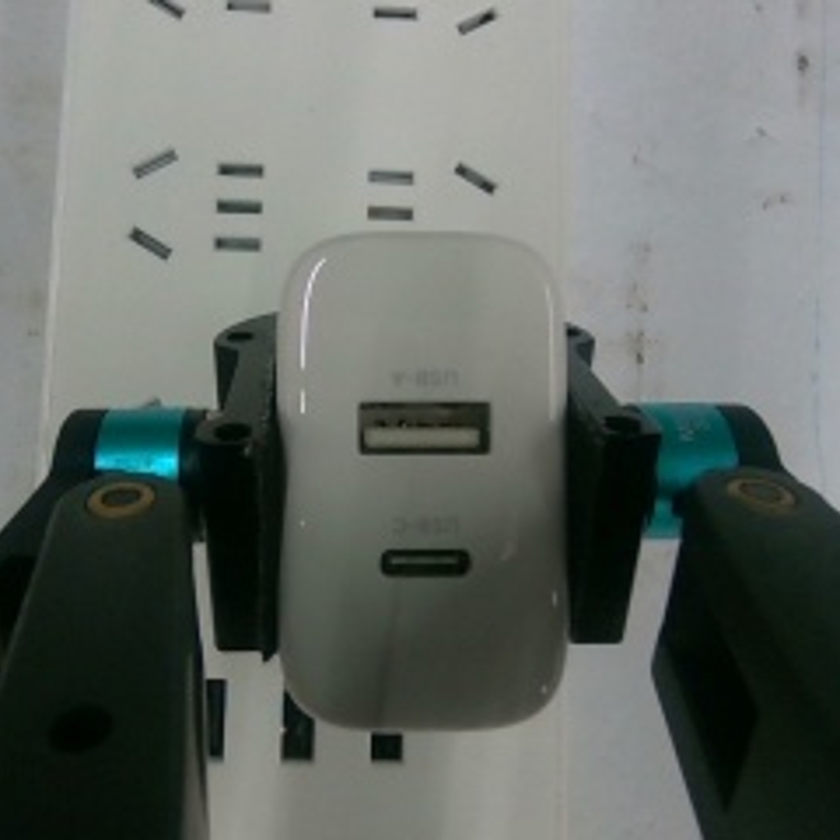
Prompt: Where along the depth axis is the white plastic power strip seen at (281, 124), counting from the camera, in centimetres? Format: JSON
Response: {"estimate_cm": 13}

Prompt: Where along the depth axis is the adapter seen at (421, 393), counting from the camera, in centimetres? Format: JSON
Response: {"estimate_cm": 9}

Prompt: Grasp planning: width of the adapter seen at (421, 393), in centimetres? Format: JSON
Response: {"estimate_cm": 3}

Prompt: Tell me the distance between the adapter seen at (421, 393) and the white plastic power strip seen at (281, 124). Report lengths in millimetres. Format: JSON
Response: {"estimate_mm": 63}

